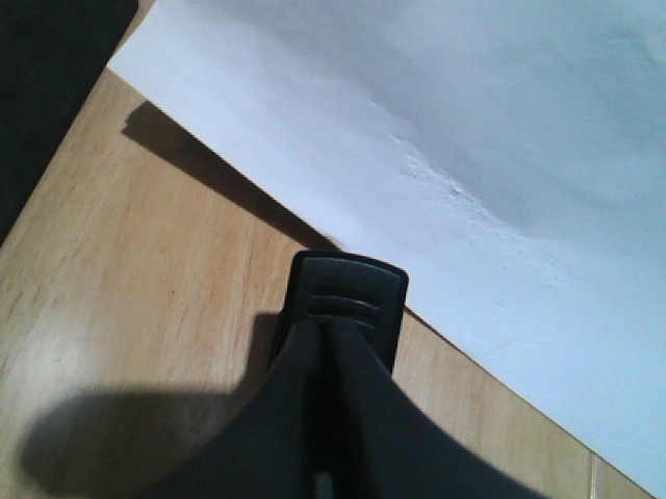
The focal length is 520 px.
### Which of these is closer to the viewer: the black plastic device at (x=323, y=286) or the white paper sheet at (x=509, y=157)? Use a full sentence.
Between the black plastic device at (x=323, y=286) and the white paper sheet at (x=509, y=157), the one closer to the camera is the black plastic device.

